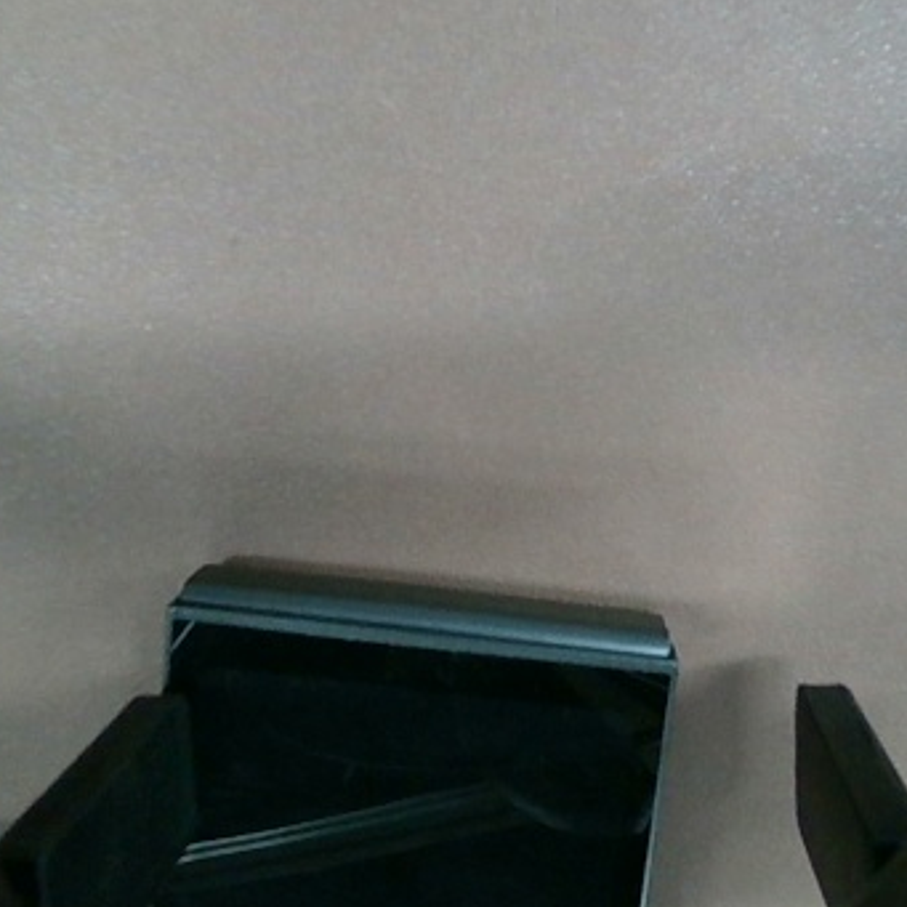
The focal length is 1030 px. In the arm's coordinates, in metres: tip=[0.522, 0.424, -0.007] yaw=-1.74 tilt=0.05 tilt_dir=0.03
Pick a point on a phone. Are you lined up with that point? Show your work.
Phone: pixel (418, 770)
Where the gripper would land: (494, 708)
Offset right in the image ~ -0.009 m
Offset up in the image ~ 0.000 m
Image right, in the arm's axes = (cos(yaw), sin(yaw)) = (cos(-1.74), sin(-1.74)) = (-0.168, -0.986)
Image up, in the arm's axes = (-sin(yaw), cos(yaw)) = (0.986, -0.168)
Move = offset right * image right + offset up * image up = -0.009 * (-0.168, -0.986) + 0.000 * (0.986, -0.168) = (0.002, 0.009) m
Target = tip + move = (0.522, 0.424) + (0.002, 0.009) = (0.524, 0.433) m
Distance to move = sqrt(0.002**2 + 0.009**2) = 0.009 m
Lined up (within 0.02 m)? 0.009 < 0.02, so yes
